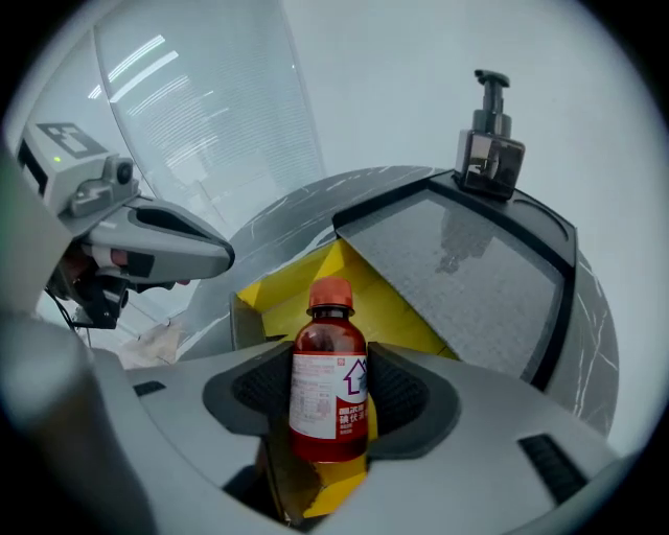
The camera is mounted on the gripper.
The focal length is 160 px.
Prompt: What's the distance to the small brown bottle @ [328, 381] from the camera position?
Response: 69 mm

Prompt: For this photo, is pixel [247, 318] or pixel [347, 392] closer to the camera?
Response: pixel [347, 392]

